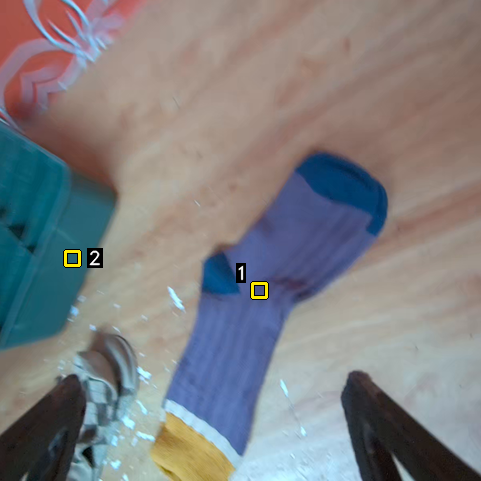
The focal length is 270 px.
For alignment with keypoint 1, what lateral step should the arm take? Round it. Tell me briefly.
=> For keypoint 1: 4 centimeters to the right.
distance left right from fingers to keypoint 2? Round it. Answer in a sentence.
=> My estimate is 18 centimeters to the left.
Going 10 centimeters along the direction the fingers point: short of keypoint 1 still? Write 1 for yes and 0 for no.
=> 1
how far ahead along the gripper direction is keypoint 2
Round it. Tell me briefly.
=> Around 23 centimeters to go.
